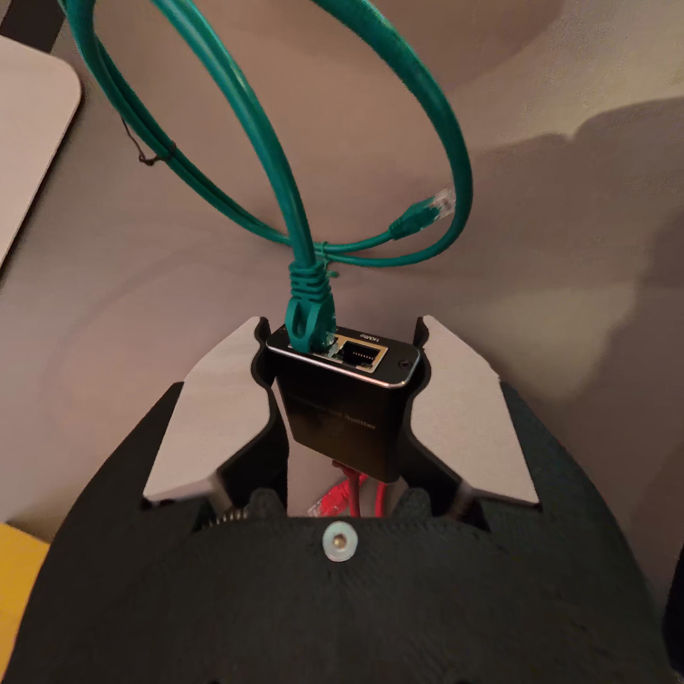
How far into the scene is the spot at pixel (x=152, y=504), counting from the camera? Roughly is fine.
2 in
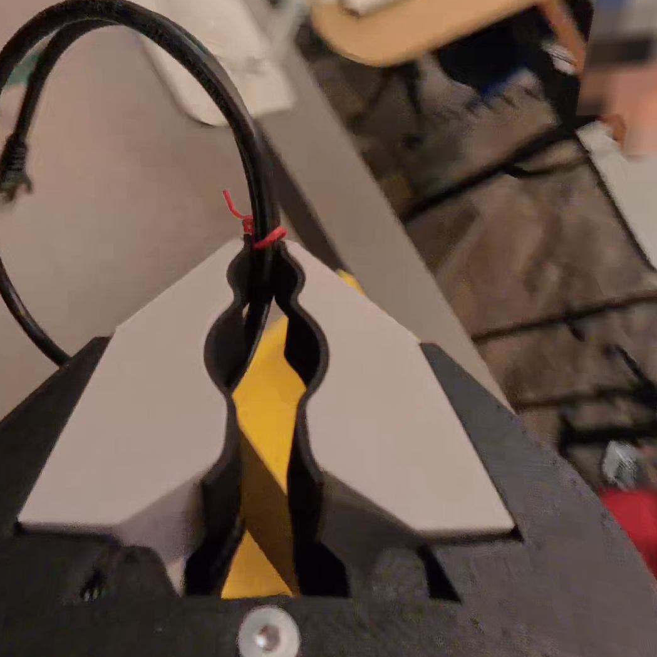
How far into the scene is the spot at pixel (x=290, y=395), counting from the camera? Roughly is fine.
18 in
